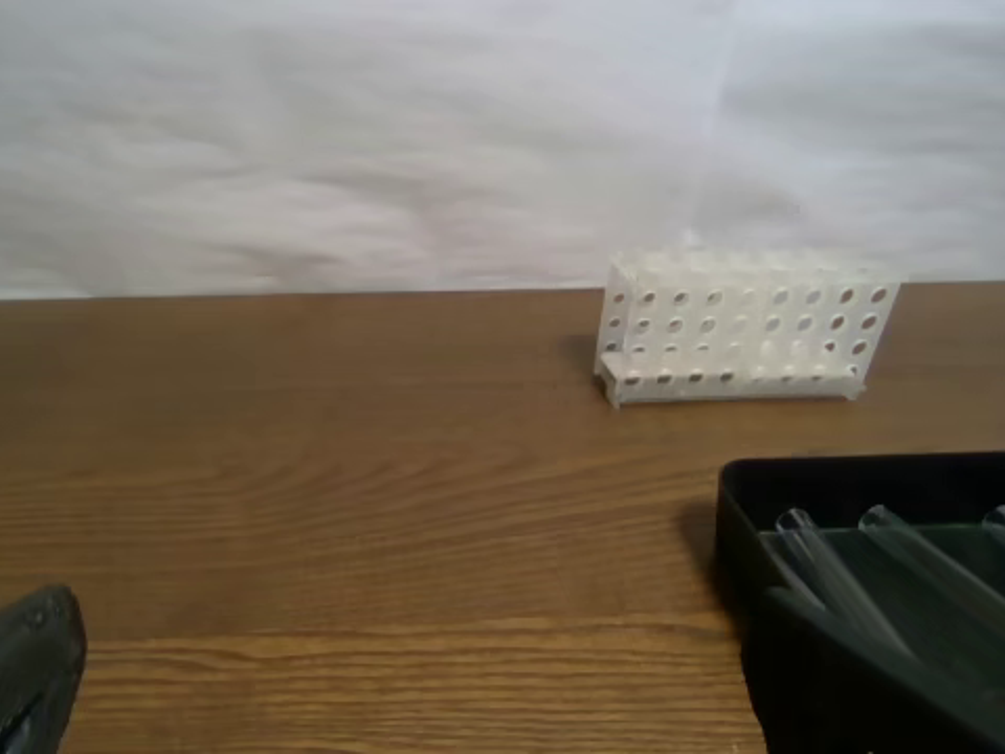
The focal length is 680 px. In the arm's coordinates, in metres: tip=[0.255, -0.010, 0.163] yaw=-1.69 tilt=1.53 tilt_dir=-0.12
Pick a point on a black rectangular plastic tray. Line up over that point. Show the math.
Black rectangular plastic tray: pixel (895, 486)
Spot straight below the gripper: below the picture
Gap right in the picture ≈ 0.241 m
Gap up in the picture ≈ 0.228 m
Picture right, in the arm's axes = (cos(yaw), sin(yaw)) = (cos(-1.69), sin(-1.69)) = (-0.119, -0.993)
Picture up, in the arm's axes = (-sin(yaw), cos(yaw)) = (0.993, -0.119)
Move = gap right × picture right + gap up × picture up = 0.241 × (-0.119, -0.993) + 0.228 × (0.993, -0.119) = (0.198, -0.266) m
New position = tip + move = (0.255, -0.010) + (0.198, -0.266) = (0.453, -0.276) m
Length of the move = √(0.198² + (-0.266)²) = 0.332 m
Lined up to begin with (within 0.02 m)? 0.332 ≥ 0.02, so no
